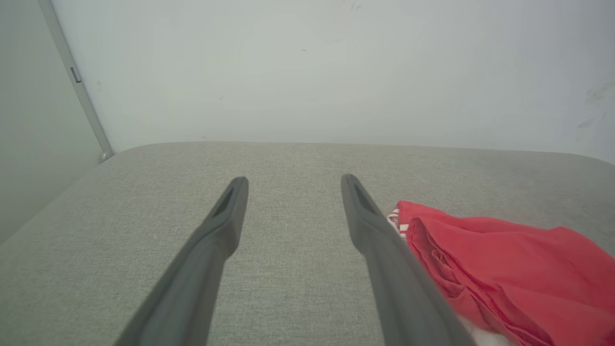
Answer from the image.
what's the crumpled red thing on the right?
It's a piece of red cloth, possibly a garment.
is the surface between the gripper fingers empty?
Yes, there's just bare grey surface between them.
What is the true 3D distance from the point at (509, 264) to the surface at (323, 47) (cm)? Roughly is fine. Don't use digits.
Fifty-two centimetres.
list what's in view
gripper fingers, crumpled cloth, grey surface, pale walls
Out of the point at (509, 264) and the surface at (231, 164), which is closer in?
The point at (509, 264).
